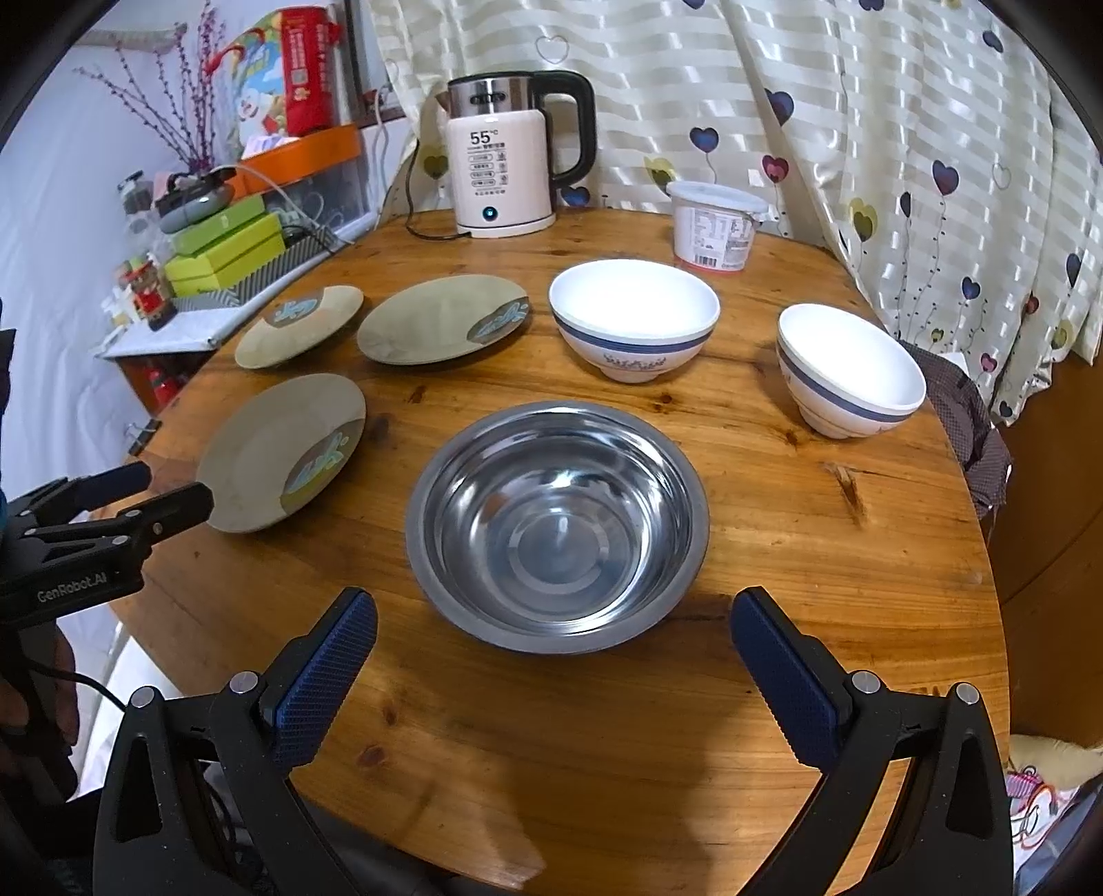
Carrying the white tub @ (717, 225) to the white kettle means a horizontal move to the left in the frame.
The steel bowl @ (559, 524) is the target; the vertical direction the white kettle needs to travel in the image is down.
the steel bowl @ (559, 524) is the destination; in depth from the camera, the white kettle goes closer
Along the camera's depth axis, the steel bowl @ (559, 524) relative to the white tub @ (717, 225) is closer.
Vertical direction in the photo, the white tub @ (717, 225) to the steel bowl @ (559, 524): down.
